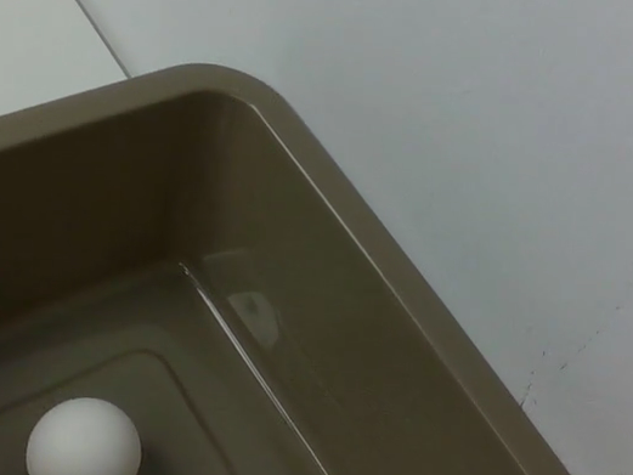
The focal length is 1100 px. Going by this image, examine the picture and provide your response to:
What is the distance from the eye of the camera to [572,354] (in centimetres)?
35.4

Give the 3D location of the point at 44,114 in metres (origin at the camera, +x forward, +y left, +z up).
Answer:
(0.399, 0.098, 0.044)

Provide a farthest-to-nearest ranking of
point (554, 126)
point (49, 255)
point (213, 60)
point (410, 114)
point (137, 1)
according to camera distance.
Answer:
point (137, 1) > point (213, 60) > point (49, 255) > point (410, 114) > point (554, 126)

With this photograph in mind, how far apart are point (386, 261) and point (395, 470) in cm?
8.1

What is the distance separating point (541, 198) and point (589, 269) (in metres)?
0.026

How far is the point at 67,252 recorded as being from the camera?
44.2cm

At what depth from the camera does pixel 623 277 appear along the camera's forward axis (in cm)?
32.5

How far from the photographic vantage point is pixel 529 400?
380 millimetres

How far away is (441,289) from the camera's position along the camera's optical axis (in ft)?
1.313

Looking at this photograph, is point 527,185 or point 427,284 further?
point 427,284

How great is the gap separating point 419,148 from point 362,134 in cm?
3.2

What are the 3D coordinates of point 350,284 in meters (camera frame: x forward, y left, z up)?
(0.402, -0.012, -0.017)

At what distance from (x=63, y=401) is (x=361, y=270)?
11.8 cm

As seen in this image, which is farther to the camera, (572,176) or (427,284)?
(427,284)

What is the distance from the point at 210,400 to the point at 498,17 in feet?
0.662

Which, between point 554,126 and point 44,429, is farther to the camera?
point 44,429

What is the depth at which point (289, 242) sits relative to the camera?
1.389 ft

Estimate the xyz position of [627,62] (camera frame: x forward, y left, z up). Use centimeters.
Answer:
(29.8, -8.3, 4.7)

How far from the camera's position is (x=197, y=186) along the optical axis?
453 mm

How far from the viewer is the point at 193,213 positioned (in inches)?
18.19

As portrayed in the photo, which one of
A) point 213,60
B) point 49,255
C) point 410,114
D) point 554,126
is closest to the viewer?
point 554,126

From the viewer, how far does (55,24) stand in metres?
0.549

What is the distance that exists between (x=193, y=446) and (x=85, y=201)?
10.6cm
